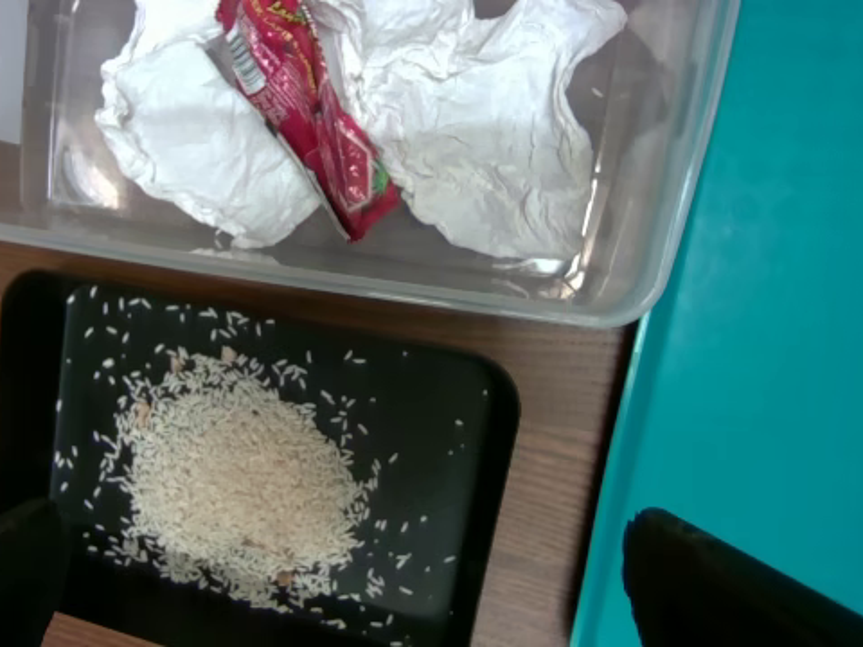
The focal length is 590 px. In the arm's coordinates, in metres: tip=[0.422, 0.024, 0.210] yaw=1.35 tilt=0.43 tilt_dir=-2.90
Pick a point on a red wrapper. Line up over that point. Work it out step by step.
Red wrapper: pixel (272, 42)
Spot straight below the gripper: (428, 360)
Error right in the picture: about -0.073 m
Error up in the picture: about 0.150 m
Picture right, in the arm's axes = (cos(yaw), sin(yaw)) = (cos(1.35), sin(1.35)) = (0.219, 0.976)
Picture up, in the arm's axes = (-sin(yaw), cos(yaw)) = (-0.976, 0.219)
Move = error right * picture right + error up * picture up = -0.073 * (0.219, 0.976) + 0.150 * (-0.976, 0.219) = (-0.162, -0.038) m
New position = tip + move = (0.422, 0.024) + (-0.162, -0.038) = (0.260, -0.014) m
Distance to move = sqrt((-0.162)^2 + (-0.038)^2) = 0.166 m
Lined up before moving (within 0.02 m)? 0.166 >= 0.02, so no
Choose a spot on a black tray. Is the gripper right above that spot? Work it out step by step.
Black tray: pixel (432, 387)
Spot straight below the gripper: (428, 360)
Error right in the picture: about 0.002 m
Error up in the picture: about -0.014 m
Picture right, in the arm's axes = (cos(yaw), sin(yaw)) = (cos(1.35), sin(1.35)) = (0.219, 0.976)
Picture up, in the arm's axes = (-sin(yaw), cos(yaw)) = (-0.976, 0.219)
Move = error right * picture right + error up * picture up = 0.002 * (0.219, 0.976) + (-0.014) * (-0.976, 0.219) = (0.014, -0.001) m
New position = tip + move = (0.422, 0.024) + (0.014, -0.001) = (0.436, 0.023) m
Distance to move = sqrt(0.014^2 + (-0.001)^2) = 0.014 m
Lined up (within 0.02 m)? 0.014 < 0.02, so yes
